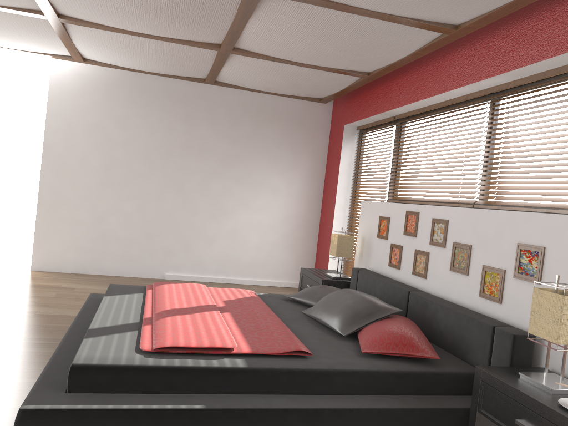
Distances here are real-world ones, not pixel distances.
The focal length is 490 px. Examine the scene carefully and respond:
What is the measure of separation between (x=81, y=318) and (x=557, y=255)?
2886mm

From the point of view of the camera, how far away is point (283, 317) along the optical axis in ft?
11.2

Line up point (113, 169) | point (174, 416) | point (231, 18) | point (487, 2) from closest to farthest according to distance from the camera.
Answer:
point (174, 416), point (487, 2), point (231, 18), point (113, 169)

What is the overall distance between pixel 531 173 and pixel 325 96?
3.03m

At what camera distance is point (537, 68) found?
10.00 ft

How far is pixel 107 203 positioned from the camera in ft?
19.0

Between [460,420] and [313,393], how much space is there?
0.74m

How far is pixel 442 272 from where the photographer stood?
3.49 metres

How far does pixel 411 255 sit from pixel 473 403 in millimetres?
1676

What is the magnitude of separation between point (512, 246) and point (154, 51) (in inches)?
135

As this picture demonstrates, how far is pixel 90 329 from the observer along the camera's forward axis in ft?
8.67

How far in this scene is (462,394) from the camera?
2624mm

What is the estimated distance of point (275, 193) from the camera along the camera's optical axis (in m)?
6.30

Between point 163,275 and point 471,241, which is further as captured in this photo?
point 163,275

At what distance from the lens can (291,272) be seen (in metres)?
6.41

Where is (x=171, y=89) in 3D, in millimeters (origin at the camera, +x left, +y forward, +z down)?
(1356, 5908, -1489)

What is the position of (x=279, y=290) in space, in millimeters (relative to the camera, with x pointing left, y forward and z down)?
(51, 6076, 963)

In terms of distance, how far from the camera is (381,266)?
442 cm

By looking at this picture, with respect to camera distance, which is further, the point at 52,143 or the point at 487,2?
the point at 52,143

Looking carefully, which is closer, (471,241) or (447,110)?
(471,241)

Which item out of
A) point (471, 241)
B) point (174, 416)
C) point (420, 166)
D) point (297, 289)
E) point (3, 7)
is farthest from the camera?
point (297, 289)

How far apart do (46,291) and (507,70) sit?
4.35 metres

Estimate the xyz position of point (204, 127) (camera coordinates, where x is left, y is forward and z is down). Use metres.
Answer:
(0.98, 6.03, -1.05)
